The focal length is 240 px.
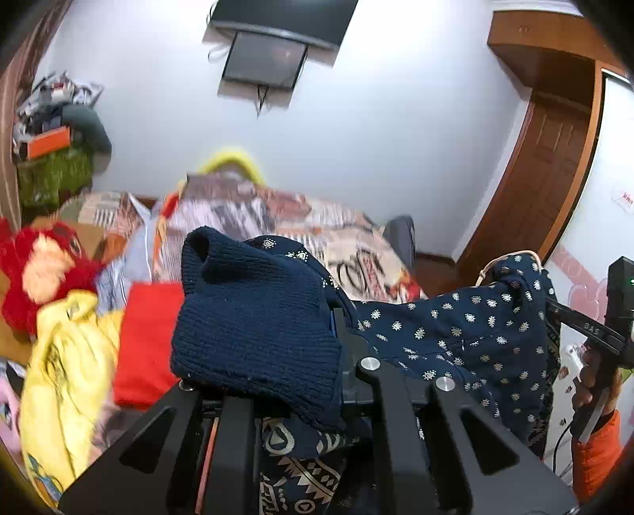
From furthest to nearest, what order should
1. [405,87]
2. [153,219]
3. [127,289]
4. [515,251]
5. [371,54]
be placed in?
1. [515,251]
2. [405,87]
3. [371,54]
4. [153,219]
5. [127,289]

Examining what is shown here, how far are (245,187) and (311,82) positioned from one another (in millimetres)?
894

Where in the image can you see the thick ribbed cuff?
(253, 313)

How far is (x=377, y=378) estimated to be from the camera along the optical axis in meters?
0.070

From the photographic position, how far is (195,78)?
94.2cm

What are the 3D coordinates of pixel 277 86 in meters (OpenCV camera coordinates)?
(-0.209, -0.888, 1.041)

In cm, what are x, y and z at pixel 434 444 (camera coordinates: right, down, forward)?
(3.4, 5.4, 4.8)

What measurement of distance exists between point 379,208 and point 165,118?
156.1 cm

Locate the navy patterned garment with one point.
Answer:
(468, 336)

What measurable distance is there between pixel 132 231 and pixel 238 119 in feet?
2.793

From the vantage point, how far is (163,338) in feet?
1.020

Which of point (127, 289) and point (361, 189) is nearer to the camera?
point (127, 289)

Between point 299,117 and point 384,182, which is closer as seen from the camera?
point 299,117

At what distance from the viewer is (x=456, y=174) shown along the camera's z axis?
1.665 m

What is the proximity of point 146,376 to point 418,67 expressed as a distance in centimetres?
185.9

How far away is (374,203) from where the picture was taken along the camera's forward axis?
168.5cm

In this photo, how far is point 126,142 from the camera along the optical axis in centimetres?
101.5

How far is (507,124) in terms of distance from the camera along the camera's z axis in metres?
1.437

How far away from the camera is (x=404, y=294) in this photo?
2.213ft
